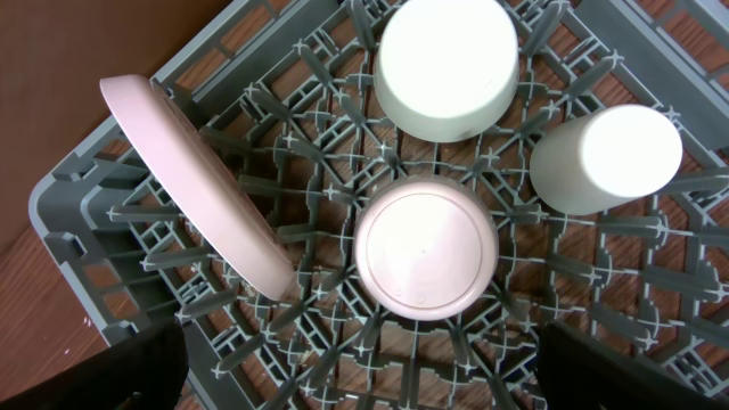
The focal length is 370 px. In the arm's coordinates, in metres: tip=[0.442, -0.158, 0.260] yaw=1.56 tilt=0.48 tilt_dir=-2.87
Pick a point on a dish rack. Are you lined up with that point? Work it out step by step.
Dish rack: pixel (68, 216)
Going straight down, the gripper lands at: (397, 260)
Offset right in the image ≈ -0.301 m
Offset up in the image ≈ 0.030 m
Image right, in the arm's axes = (cos(yaw), sin(yaw)) = (cos(1.56), sin(1.56)) = (0.011, 1.000)
Image up, in the arm's axes = (-sin(yaw), cos(yaw)) = (-1.000, 0.011)
Move = offset right · image right + offset up · image up = -0.301 · (0.011, 1.000) + 0.030 · (-1.000, 0.011) = (-0.033, -0.301) m
Goal = tip + move = (0.442, -0.158) + (-0.033, -0.301) = (0.409, -0.459) m
Length of the move = √((-0.033)² + (-0.301)²) = 0.303 m
Lined up (within 0.02 m)? 0.303 ≥ 0.02, so no
